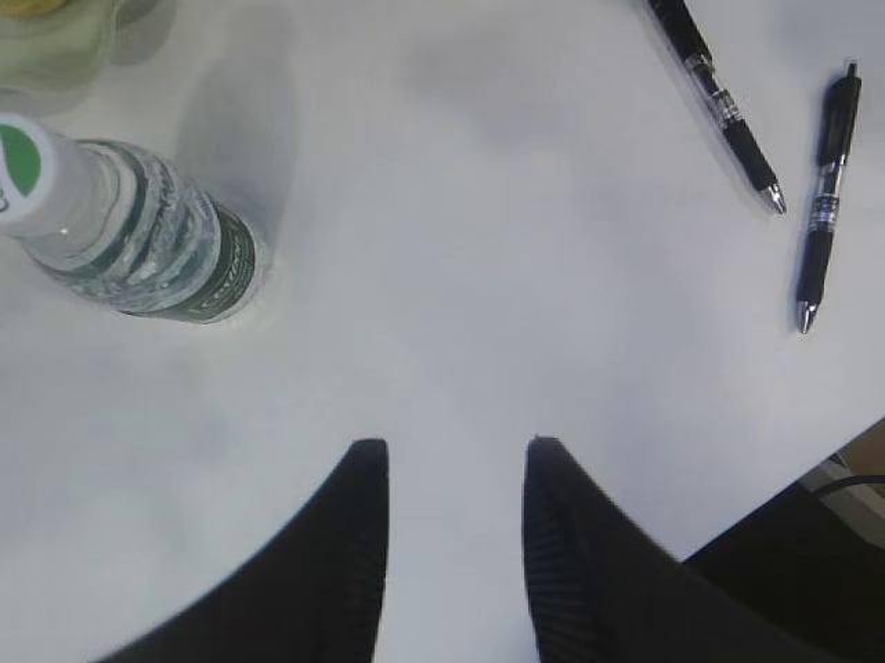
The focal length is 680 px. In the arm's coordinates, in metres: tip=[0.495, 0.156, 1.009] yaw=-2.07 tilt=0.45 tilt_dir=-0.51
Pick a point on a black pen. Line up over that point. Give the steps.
Black pen: pixel (844, 95)
Where the gripper would land: (446, 404)
Offset right in the image ≈ 0.209 m
Offset up in the image ≈ 0.166 m
Image right, in the arm's axes = (cos(yaw), sin(yaw)) = (cos(-2.07), sin(-2.07)) = (-0.479, -0.878)
Image up, in the arm's axes = (-sin(yaw), cos(yaw)) = (0.878, -0.479)
Move = offset right × image right + offset up × image up = 0.209 × (-0.479, -0.878) + 0.166 × (0.878, -0.479) = (0.046, -0.263) m
Target = tip + move = (0.495, 0.156) + (0.046, -0.263) = (0.541, -0.107) m
Distance to move = √(0.046² + (-0.263)²) = 0.267 m
Lined up already (within 0.02 m)? 0.267 ≥ 0.02, so no
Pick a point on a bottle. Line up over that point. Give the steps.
Bottle: pixel (103, 213)
Where the gripper would land: (446, 404)
Offset right in the image ≈ -0.111 m
Offset up in the image ≈ 0.067 m
Image right, in the arm's axes = (cos(yaw), sin(yaw)) = (cos(-2.07), sin(-2.07)) = (-0.479, -0.878)
Image up, in the arm's axes = (-sin(yaw), cos(yaw)) = (0.878, -0.479)
Move = offset right × image right + offset up × image up = -0.111 × (-0.479, -0.878) + 0.067 × (0.878, -0.479) = (0.112, 0.065) m
Target = tip + move = (0.495, 0.156) + (0.112, 0.065) = (0.607, 0.221) m
Distance to move = √(0.112² + 0.065²) = 0.129 m
Lined up already (within 0.02 m)? 0.129 ≥ 0.02, so no
